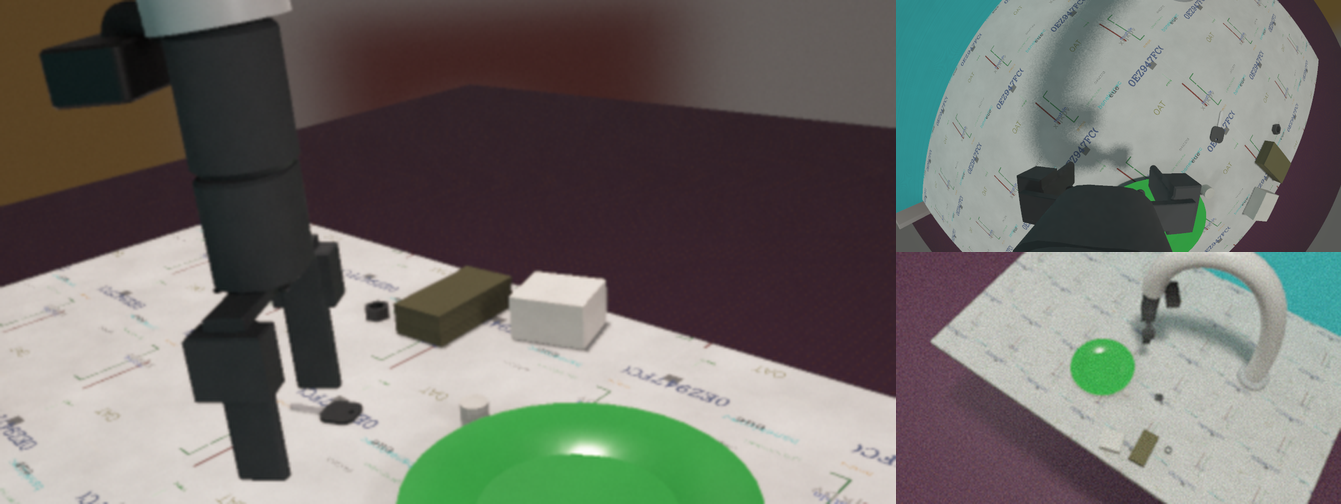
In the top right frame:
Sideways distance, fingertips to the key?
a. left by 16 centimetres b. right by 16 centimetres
b

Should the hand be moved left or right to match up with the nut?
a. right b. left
a

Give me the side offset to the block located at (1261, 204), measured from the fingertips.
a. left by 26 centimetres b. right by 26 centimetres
b

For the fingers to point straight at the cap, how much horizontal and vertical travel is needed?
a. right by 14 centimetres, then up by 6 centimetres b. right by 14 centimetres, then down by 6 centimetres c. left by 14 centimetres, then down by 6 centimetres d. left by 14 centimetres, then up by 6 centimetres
b

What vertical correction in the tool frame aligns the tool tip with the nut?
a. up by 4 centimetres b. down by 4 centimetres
a

